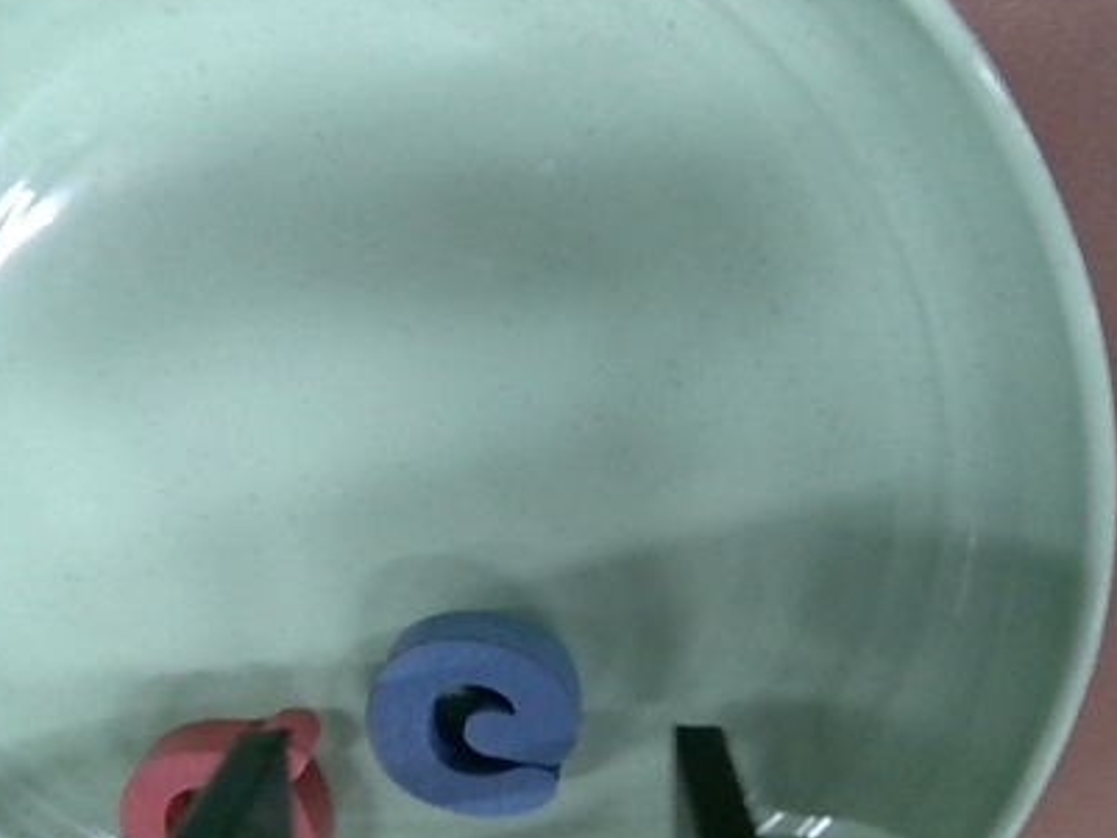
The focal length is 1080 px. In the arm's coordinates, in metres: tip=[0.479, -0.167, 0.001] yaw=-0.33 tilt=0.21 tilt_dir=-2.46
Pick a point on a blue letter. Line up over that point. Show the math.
Blue letter: pixel (474, 711)
Going straight down, the gripper lands at: (478, 778)
Offset right in the picture ~ -0.001 m
Offset up in the picture ~ 0.011 m
Picture right, in the arm's axes = (cos(yaw), sin(yaw)) = (cos(-0.33), sin(-0.33)) = (0.946, -0.324)
Picture up, in the arm's axes = (-sin(yaw), cos(yaw)) = (0.324, 0.946)
Move = offset right * picture right + offset up * picture up = -0.001 * (0.946, -0.324) + 0.011 * (0.324, 0.946) = (0.003, 0.011) m
Target = tip + move = (0.479, -0.167) + (0.003, 0.011) = (0.482, -0.156) m
Length of the move = sqrt(0.003**2 + 0.011**2) = 0.011 m
Already lined up (within 0.02 m)? 0.011 < 0.02, so yes
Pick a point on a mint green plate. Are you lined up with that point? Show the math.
Mint green plate: pixel (352, 215)
Going straight down, the gripper lands at: (478, 778)
Offset right in the picture ~ -0.015 m
Offset up in the picture ~ 0.085 m
Picture right, in the arm's axes = (cos(yaw), sin(yaw)) = (cos(-0.33), sin(-0.33)) = (0.946, -0.324)
Picture up, in the arm's axes = (-sin(yaw), cos(yaw)) = (0.324, 0.946)
Move = offset right * picture right + offset up * picture up = -0.015 * (0.946, -0.324) + 0.085 * (0.324, 0.946) = (0.013, 0.085) m
Target = tip + move = (0.479, -0.167) + (0.013, 0.085) = (0.492, -0.082) m
Length of the move = sqrt(0.013**2 + 0.085**2) = 0.086 m
Lined up (within 0.02 m)? 0.086 >= 0.02, so no
